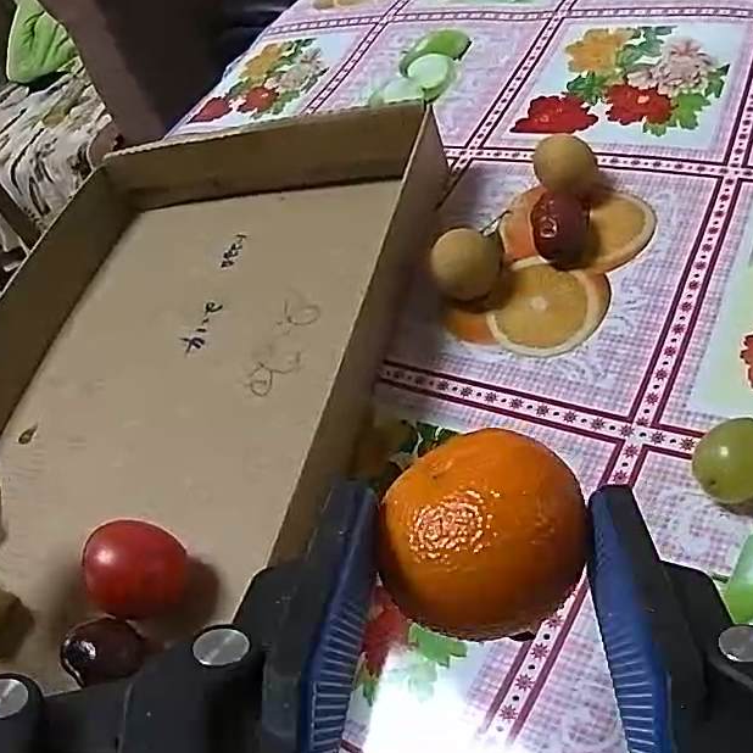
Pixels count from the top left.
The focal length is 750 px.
Input: Which is narrower when measured in real life, the green grape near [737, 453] or the orange near [480, 541]?
Output: green grape
Input: Does the green grape lie farther from the camera than the orange near [480, 541], or closer to it?
Output: farther
Input: Relative position in the image: is the orange near [480, 541] right or left of the green grape?
Output: left
Input: When the green grape is moved to the tomato near [135, 564], does it go right or left in the photo?
Output: left
Input: To get to the tomato near [135, 564], which way along the depth axis does the orange near [480, 541] move, closer to the camera or farther from it?
Output: farther
